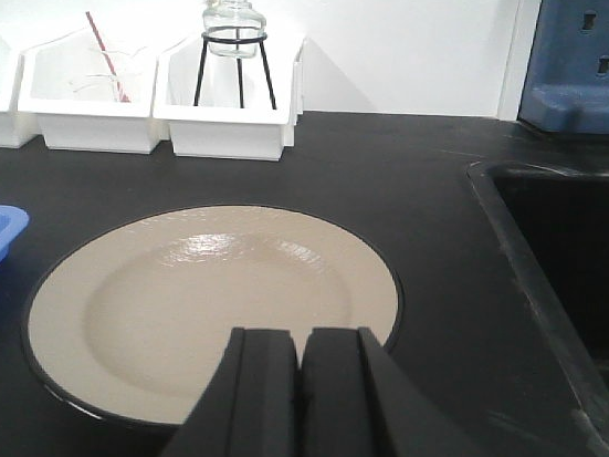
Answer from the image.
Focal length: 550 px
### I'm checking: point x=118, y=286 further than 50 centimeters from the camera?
no

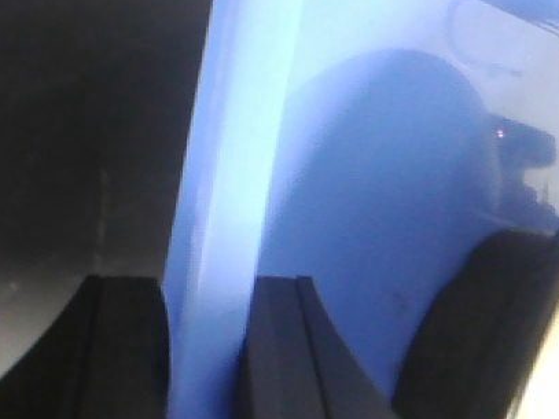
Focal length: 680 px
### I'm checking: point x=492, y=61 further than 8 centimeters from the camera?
yes

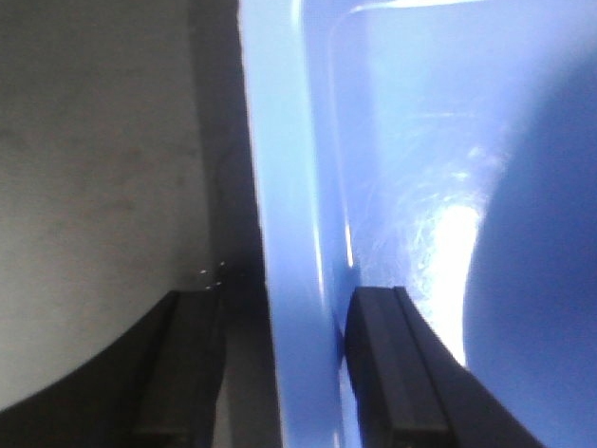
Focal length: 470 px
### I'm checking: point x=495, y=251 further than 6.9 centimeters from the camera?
yes

